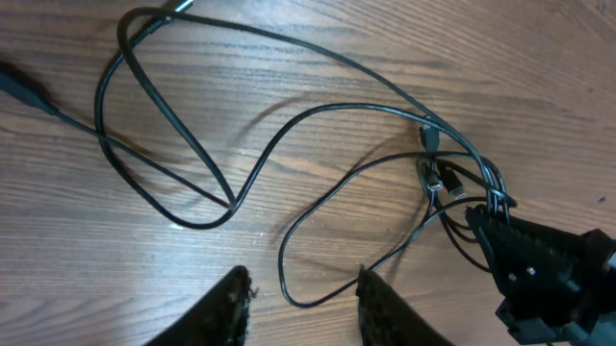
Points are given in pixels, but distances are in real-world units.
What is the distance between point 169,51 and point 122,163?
0.310ft

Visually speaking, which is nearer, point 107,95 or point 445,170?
point 107,95

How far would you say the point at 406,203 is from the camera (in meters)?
0.355

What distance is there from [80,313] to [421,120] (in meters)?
0.367

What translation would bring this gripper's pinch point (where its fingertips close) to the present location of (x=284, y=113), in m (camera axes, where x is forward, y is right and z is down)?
(0.173, -0.020, -0.085)

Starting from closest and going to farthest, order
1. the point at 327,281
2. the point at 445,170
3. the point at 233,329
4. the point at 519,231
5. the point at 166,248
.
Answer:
1. the point at 233,329
2. the point at 519,231
3. the point at 166,248
4. the point at 445,170
5. the point at 327,281

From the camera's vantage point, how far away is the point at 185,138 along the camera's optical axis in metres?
0.244

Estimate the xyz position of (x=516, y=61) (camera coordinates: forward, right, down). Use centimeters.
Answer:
(32.6, 21.8, -11.7)

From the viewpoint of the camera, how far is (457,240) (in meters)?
0.409

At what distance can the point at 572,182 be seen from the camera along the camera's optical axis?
1.447 feet

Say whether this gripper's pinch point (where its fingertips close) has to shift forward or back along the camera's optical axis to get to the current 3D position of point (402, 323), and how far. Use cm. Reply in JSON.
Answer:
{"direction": "back", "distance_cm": 3.4}

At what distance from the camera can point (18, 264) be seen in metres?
0.248

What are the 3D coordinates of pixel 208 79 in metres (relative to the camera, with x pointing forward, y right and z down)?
(0.239, -0.077, -0.072)

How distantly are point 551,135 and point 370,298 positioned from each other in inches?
16.89

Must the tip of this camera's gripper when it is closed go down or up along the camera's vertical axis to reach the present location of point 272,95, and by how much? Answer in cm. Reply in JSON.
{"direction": "up", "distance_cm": 9.8}

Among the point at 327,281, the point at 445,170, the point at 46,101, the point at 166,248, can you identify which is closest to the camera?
the point at 46,101

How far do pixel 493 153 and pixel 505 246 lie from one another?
0.139 meters

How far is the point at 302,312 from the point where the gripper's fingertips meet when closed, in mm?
308

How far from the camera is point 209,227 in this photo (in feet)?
0.943

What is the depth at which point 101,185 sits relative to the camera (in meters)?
0.244

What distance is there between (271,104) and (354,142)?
0.089 meters

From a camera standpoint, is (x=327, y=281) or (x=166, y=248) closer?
(x=166, y=248)

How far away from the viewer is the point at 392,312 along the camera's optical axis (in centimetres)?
6.6

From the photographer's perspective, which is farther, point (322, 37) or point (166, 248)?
point (166, 248)

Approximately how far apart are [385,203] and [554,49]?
24.7cm

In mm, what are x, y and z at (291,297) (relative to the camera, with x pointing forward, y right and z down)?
(356, -20, 141)

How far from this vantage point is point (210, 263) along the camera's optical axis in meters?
0.305
